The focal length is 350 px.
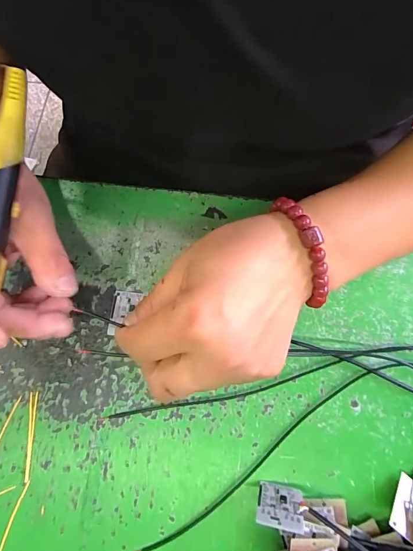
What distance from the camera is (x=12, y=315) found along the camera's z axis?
19.6 centimetres

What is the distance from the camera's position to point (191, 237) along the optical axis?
27.1 centimetres

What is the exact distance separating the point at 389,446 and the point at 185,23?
0.266 metres

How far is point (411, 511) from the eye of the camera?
217 millimetres

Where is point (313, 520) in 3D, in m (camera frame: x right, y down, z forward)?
(0.059, 0.136, 0.211)

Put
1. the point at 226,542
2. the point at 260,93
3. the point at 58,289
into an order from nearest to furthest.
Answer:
the point at 260,93, the point at 58,289, the point at 226,542

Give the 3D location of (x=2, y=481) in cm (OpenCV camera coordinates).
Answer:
(-13.3, 13.2, 23.1)

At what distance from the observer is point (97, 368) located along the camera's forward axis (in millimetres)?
248

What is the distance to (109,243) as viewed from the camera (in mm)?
270

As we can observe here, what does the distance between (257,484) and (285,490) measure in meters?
0.017

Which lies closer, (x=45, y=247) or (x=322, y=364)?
(x=45, y=247)

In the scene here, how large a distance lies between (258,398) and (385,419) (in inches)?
3.20

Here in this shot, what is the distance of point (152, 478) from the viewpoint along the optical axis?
23.2 cm

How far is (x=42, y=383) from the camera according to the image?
0.802ft

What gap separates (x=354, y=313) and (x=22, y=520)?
256mm

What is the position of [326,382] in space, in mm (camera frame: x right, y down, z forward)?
(80, 71, 247)

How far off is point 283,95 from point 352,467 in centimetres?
22.4

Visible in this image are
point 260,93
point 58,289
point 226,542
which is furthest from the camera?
point 226,542

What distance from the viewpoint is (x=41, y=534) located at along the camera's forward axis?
22.6 cm

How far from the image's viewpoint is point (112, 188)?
0.282 meters

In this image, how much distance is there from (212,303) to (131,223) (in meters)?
0.137

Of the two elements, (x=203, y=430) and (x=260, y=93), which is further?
(x=203, y=430)

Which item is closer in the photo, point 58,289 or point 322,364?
point 58,289
